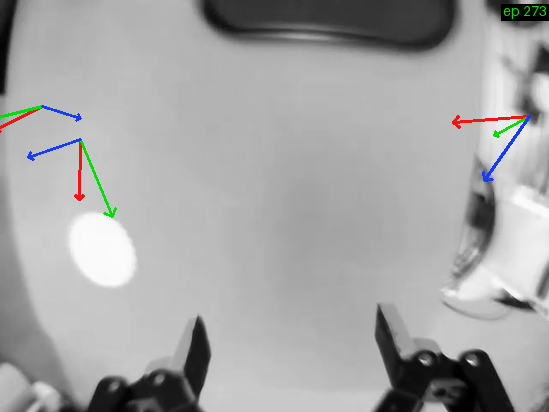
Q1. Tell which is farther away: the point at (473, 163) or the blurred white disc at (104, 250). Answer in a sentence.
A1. Depth comparison of the point at (473, 163) and the blurred white disc at (104, 250): the farther is the blurred white disc at (104, 250).

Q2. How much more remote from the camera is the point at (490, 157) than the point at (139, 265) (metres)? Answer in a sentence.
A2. In this image, the point at (490, 157) is behind the point at (139, 265) by roughly 0.064 m.

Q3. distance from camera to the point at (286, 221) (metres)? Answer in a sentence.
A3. In this image, the depth of the point at (286, 221) is roughly 0.320 m.

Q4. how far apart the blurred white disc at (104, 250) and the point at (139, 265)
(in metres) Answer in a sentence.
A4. The 3D distance between the blurred white disc at (104, 250) and the point at (139, 265) comes to 0.052 m.

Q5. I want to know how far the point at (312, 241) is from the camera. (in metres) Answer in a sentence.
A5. The point at (312, 241) lies at roughly 0.324 m from the camera.

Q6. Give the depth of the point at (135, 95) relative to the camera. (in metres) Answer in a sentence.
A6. The distance from the camera to the point at (135, 95) comes out to 0.297 m.

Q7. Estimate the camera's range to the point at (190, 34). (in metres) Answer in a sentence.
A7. The point at (190, 34) appears at a camera distance of 0.277 m.

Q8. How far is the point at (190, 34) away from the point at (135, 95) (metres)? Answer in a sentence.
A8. As the crow flies, the point at (190, 34) to the point at (135, 95) is 0.087 m.

